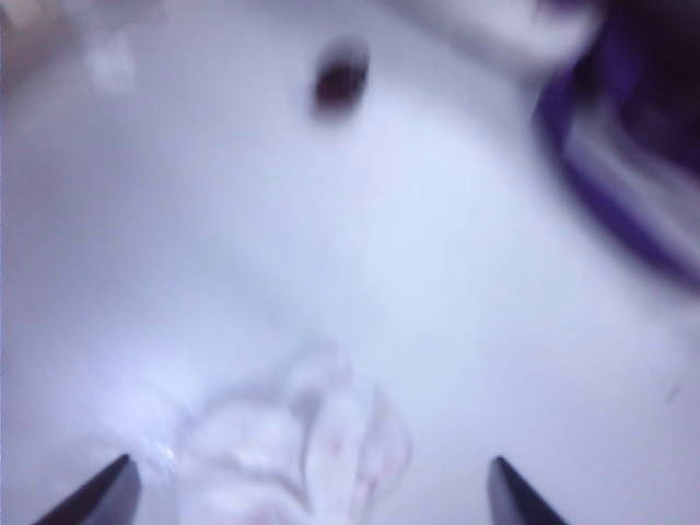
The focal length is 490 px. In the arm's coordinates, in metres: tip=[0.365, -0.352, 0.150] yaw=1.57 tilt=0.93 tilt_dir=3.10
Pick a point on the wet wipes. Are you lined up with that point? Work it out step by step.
Wet wipes: pixel (296, 448)
Where the gripper would land, going straight down: (318, 476)
Offset right in the image ≈ -0.010 m
Offset up in the image ≈ 0.010 m
Image right, in the arm's axes = (cos(yaw), sin(yaw)) = (cos(1.57), sin(1.57)) = (0.001, 1.000)
Image up, in the arm's axes = (-sin(yaw), cos(yaw)) = (-1.000, 0.001)
Move = offset right * image right + offset up * image up = -0.010 * (0.001, 1.000) + 0.010 * (-1.000, 0.001) = (-0.010, -0.010) m
Goal = tip + move = (0.365, -0.352) + (-0.010, -0.010) = (0.355, -0.362) m
Length of the move = sqrt((-0.010)^2 + (-0.010)^2) = 0.014 m
Lined up (within 0.02 m)? 0.014 < 0.02, so yes
